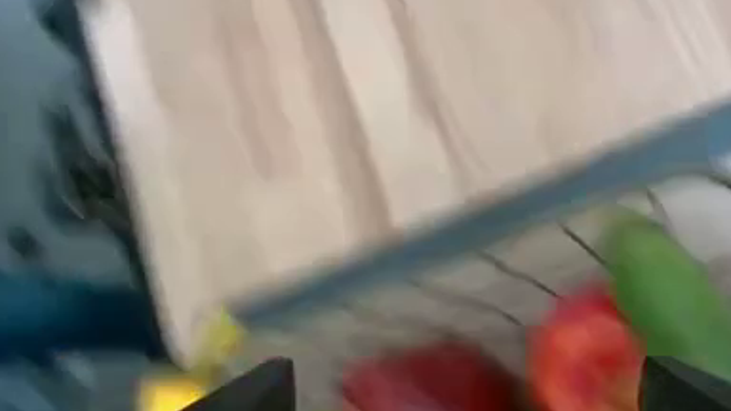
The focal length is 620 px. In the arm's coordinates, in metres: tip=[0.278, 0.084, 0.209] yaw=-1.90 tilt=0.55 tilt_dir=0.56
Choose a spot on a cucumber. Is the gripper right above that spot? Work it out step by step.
Cucumber: at (690, 311)
Going straight down, the gripper lands at: (594, 316)
Offset right in the image ≈ 0.035 m
Offset up in the image ≈ 0.006 m
Image right, in the arm's axes = (cos(yaw), sin(yaw)) = (cos(-1.90), sin(-1.90)) = (-0.323, -0.946)
Image up, in the arm's axes = (-sin(yaw), cos(yaw)) = (0.946, -0.323)
Move = offset right × image right + offset up × image up = 0.035 × (-0.323, -0.946) + 0.006 × (0.946, -0.323) = (-0.006, -0.035) m
New position = tip + move = (0.278, 0.084) + (-0.006, -0.035) = (0.272, 0.049) m
Distance to move = √((-0.006)² + (-0.035)²) = 0.036 m
Lined up (within 0.02 m)? 0.036 ≥ 0.02, so no
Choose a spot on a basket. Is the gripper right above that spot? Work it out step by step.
Basket: at (518, 292)
Going straight down, the gripper lands at: (594, 316)
Offset right in the image ≈ -0.048 m
Offset up in the image ≈ 0.006 m
Image right, in the arm's axes = (cos(yaw), sin(yaw)) = (cos(-1.90), sin(-1.90)) = (-0.323, -0.946)
Image up, in the arm's axes = (-sin(yaw), cos(yaw)) = (0.946, -0.323)
Move = offset right × image right + offset up × image up = -0.048 × (-0.323, -0.946) + 0.006 × (0.946, -0.323) = (0.021, 0.043) m
New position = tip + move = (0.278, 0.084) + (0.021, 0.043) = (0.299, 0.127) m
Distance to move = √(0.021² + 0.043²) = 0.048 m
Lined up (within 0.02 m)? 0.048 ≥ 0.02, so no
